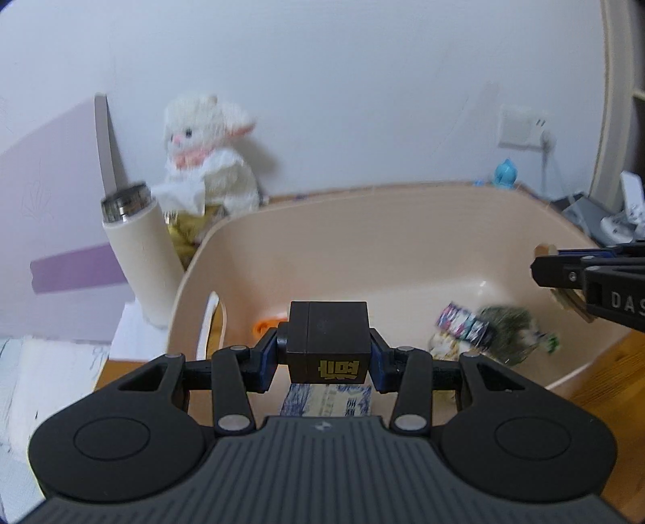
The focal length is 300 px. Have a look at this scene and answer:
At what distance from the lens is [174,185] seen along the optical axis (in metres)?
0.360

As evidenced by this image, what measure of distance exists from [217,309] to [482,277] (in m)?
0.274

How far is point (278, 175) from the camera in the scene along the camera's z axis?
560 millimetres

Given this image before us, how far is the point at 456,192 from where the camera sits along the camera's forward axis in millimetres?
260

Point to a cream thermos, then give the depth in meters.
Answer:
(137,242), 0.248 meters

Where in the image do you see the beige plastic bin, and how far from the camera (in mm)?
(363, 210), 263 mm

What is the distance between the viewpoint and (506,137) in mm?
528

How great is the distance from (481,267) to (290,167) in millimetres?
391

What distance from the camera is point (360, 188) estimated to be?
0.585 metres

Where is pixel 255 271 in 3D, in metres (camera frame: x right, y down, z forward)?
(-0.063, 0.009, 0.274)

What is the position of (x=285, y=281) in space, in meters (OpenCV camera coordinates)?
(-0.037, 0.019, 0.290)

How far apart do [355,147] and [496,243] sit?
34.5 cm

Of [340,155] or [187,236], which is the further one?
[340,155]

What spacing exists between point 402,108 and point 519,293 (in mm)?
398

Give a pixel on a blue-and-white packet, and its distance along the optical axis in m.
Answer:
(327, 399), 0.203 m

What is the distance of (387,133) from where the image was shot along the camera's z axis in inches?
20.66

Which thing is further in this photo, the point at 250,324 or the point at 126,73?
the point at 126,73

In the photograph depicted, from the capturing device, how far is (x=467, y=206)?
0.268 metres

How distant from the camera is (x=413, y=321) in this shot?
0.285 meters

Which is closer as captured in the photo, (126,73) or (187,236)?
(187,236)
